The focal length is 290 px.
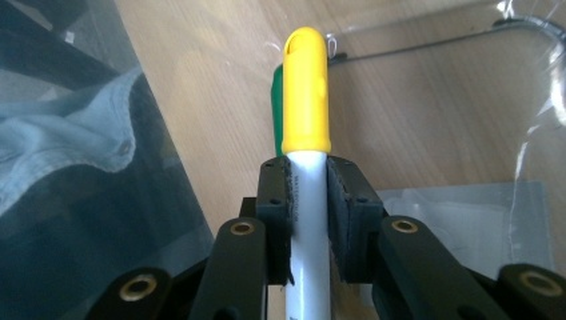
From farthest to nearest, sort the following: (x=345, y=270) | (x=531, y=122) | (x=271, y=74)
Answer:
(x=271, y=74)
(x=531, y=122)
(x=345, y=270)

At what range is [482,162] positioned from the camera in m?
0.117

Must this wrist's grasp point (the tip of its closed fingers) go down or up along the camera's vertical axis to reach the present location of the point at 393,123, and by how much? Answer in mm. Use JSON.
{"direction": "up", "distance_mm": 23}

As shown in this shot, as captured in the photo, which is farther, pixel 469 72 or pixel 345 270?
pixel 469 72

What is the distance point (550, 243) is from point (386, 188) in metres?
0.062

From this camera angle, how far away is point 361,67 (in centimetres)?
13.4

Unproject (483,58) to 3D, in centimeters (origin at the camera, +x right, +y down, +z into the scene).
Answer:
(8.2, -4.1, 11.6)

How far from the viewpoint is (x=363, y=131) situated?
0.133 m

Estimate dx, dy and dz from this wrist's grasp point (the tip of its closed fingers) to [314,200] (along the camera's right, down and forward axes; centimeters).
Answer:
(0.1, 0.7, -1.8)

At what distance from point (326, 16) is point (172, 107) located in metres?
0.100

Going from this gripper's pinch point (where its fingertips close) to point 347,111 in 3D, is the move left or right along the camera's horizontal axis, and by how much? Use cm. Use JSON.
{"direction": "right", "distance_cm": 2.2}

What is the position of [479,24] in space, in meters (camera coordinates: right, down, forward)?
(0.080, -0.055, 0.117)

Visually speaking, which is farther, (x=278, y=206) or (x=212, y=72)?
(x=212, y=72)

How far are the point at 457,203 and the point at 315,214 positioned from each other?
67 mm

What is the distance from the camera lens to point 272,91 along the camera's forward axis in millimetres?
143

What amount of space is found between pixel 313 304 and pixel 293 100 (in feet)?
0.219

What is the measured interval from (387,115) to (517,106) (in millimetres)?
48

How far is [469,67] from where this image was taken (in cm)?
11.8

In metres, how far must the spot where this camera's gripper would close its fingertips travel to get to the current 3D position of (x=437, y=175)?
0.058

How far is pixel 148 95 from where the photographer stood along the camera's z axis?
182 mm

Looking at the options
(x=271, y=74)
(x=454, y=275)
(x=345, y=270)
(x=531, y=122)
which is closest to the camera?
(x=454, y=275)

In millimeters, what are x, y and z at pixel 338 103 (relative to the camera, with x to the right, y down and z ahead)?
(26, -27, 137)

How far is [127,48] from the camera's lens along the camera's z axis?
187mm

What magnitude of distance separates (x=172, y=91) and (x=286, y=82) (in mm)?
94

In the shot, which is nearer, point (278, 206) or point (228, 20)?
point (278, 206)

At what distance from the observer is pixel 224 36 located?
6.27 inches

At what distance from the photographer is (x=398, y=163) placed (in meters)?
0.128
